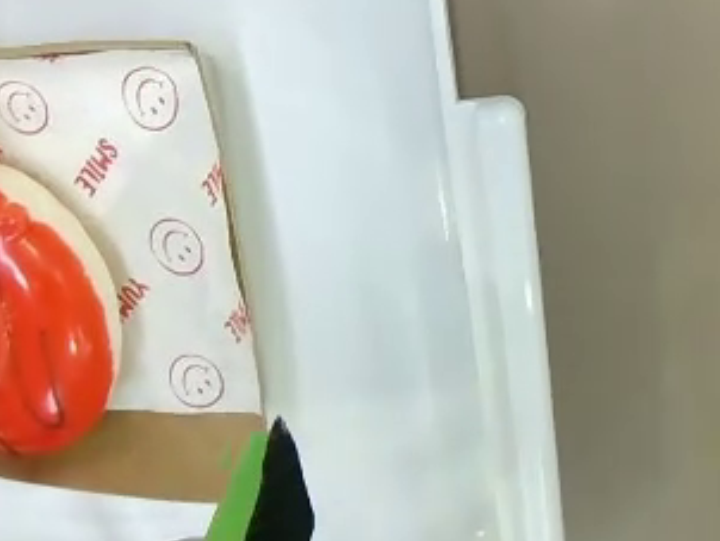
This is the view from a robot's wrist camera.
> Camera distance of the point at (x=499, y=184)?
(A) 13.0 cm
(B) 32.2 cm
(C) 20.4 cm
(C) 20.4 cm
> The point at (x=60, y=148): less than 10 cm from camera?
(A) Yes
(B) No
(B) No
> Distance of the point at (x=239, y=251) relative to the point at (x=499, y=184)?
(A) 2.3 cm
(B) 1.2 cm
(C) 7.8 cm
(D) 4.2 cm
(C) 7.8 cm
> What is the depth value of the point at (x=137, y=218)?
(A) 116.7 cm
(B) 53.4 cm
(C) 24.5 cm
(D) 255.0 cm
(C) 24.5 cm
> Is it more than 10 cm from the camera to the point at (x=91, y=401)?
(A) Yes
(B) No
(A) Yes
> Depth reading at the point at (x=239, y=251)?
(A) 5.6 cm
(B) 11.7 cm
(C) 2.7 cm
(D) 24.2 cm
(D) 24.2 cm
